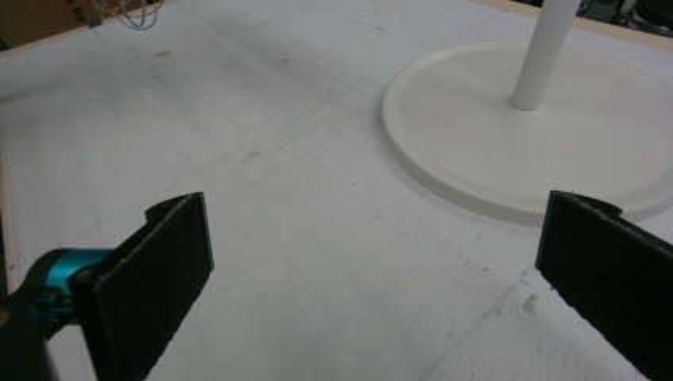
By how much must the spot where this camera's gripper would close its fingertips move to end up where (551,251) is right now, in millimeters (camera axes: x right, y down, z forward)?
(41, 8, -33)

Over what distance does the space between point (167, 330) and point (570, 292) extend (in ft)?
0.29

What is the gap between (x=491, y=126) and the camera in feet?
0.78

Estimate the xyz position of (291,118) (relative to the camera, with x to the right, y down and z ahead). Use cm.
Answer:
(-3.7, -5.9, 28.6)

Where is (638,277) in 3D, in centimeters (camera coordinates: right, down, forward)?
(5.3, 1.5, 6.0)

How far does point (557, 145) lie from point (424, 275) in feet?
0.42

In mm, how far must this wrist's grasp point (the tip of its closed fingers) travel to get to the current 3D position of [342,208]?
101

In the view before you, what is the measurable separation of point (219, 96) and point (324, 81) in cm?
10.0

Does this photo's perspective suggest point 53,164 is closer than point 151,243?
No

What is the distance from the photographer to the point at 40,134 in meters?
0.31

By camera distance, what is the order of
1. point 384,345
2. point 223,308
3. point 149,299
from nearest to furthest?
point 149,299, point 384,345, point 223,308

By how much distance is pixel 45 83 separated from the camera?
383 mm

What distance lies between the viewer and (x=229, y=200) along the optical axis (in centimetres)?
22.8

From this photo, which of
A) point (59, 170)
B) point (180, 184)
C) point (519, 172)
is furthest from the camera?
point (59, 170)

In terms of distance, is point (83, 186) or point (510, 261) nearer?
point (510, 261)

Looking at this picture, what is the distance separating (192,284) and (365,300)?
0.11m

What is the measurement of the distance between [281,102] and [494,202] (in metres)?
0.20

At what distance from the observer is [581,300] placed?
72 millimetres

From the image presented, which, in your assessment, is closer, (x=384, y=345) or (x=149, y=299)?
(x=149, y=299)

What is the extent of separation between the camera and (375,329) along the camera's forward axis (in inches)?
6.32

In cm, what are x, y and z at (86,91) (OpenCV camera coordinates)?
(-26.2, -10.4, 35.9)

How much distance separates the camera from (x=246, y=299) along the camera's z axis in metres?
0.18

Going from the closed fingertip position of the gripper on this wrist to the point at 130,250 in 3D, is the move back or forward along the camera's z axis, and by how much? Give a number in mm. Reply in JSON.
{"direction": "back", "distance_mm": 48}

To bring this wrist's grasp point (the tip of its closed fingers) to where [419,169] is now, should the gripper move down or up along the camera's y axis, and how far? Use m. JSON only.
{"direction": "up", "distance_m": 0.020}

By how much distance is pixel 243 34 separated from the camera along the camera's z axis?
0.42 meters

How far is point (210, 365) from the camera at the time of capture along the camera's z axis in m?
0.16

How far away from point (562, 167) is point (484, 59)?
0.14m
